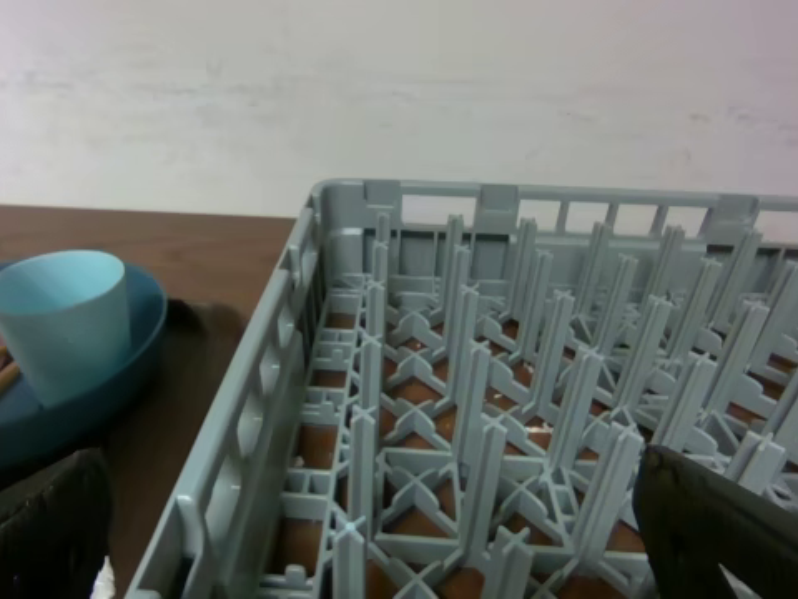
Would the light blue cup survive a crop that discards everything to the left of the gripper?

No.

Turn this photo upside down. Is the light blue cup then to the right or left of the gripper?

Right.

